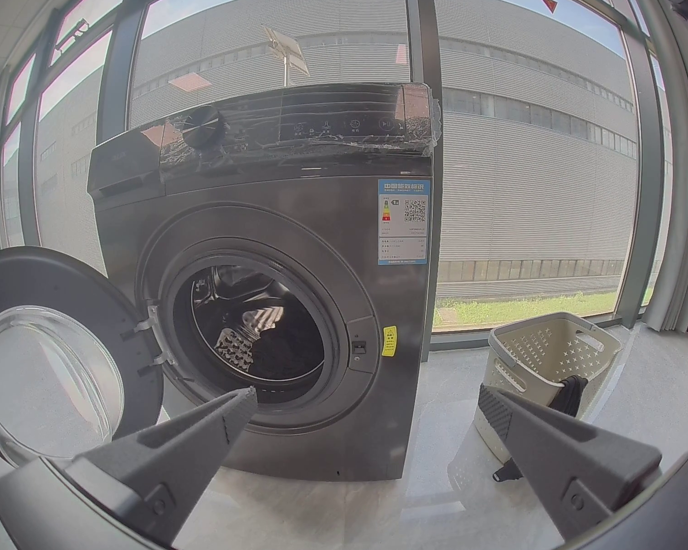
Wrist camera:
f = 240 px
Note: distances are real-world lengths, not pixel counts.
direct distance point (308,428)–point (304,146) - 49.9 cm
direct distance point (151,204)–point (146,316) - 21.7 cm
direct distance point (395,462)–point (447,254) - 79.0 cm
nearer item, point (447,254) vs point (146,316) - Point (146,316)
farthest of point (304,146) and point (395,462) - Point (395,462)
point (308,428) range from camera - 43.4 cm
